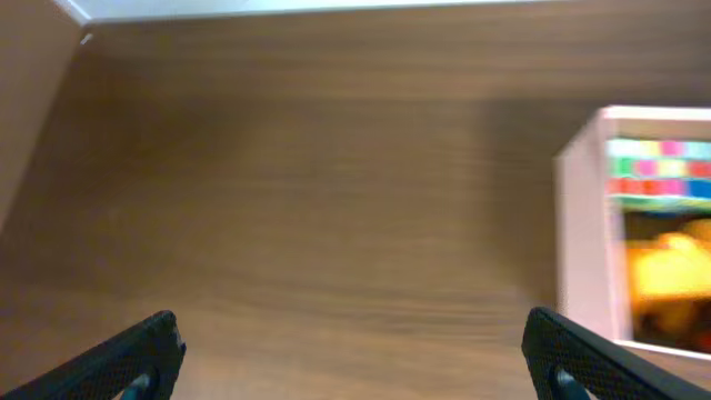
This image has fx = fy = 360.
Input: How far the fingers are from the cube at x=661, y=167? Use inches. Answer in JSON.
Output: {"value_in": 14.0}
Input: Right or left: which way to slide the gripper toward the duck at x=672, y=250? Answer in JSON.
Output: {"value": "right"}
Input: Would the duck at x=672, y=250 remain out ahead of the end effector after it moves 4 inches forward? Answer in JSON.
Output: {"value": true}
